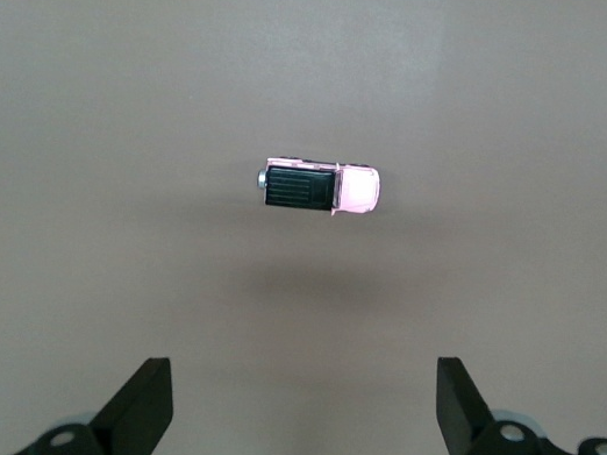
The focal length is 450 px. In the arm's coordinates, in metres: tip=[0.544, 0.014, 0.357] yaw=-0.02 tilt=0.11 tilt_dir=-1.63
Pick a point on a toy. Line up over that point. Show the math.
Toy: at (318, 185)
Spot straight below the gripper: (325, 195)
Gap right in the picture: about -0.008 m
Gap up in the picture: about 0.011 m
Picture right, in the arm's axes = (cos(yaw), sin(yaw)) = (cos(-0.02), sin(-0.02)) = (1.000, -0.020)
Picture up, in the arm's axes = (-sin(yaw), cos(yaw)) = (0.020, 1.000)
Move = gap right * picture right + gap up * picture up = -0.008 * (1.000, -0.020) + 0.011 * (0.020, 1.000) = (-0.008, 0.011) m
Target = tip + move = (0.544, 0.014) + (-0.008, 0.011) = (0.536, 0.025) m
Length of the move = sqrt((-0.008)^2 + 0.011^2) = 0.014 m
Lined up before the move (within 0.02 m)? 0.014 < 0.02, so yes
